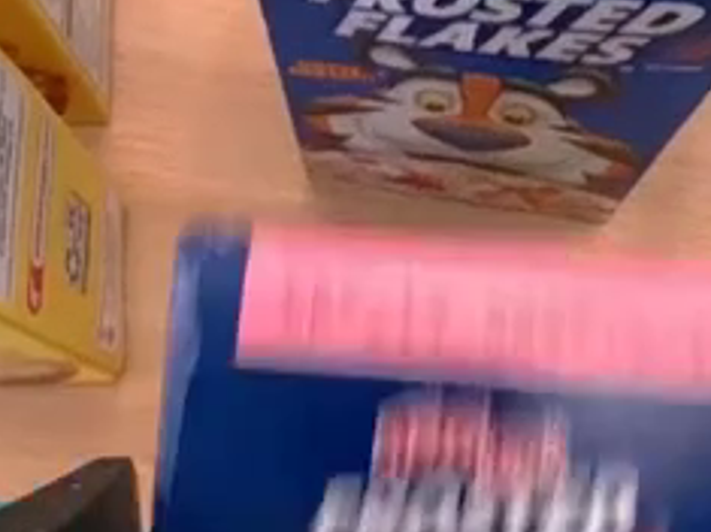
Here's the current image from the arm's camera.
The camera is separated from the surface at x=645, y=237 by 230 mm.
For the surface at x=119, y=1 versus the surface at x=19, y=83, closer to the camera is the surface at x=19, y=83.
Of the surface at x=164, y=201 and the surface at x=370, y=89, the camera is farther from the surface at x=164, y=201.
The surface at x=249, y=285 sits 101 mm from the camera.
